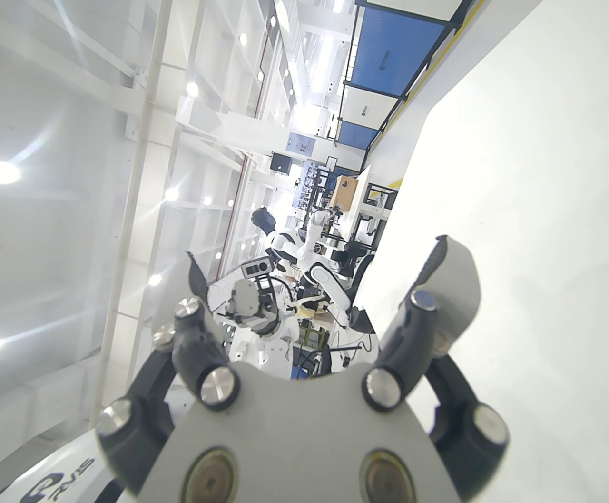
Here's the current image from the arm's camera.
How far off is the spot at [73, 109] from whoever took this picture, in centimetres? 251.2 cm
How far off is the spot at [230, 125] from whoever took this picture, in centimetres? 397.9 cm
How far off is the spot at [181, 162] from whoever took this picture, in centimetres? 375.6 cm
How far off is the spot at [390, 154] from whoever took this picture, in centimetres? 339.1 cm
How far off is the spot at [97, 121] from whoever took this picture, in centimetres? 278.9 cm
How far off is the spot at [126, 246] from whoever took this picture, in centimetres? 332.9 cm
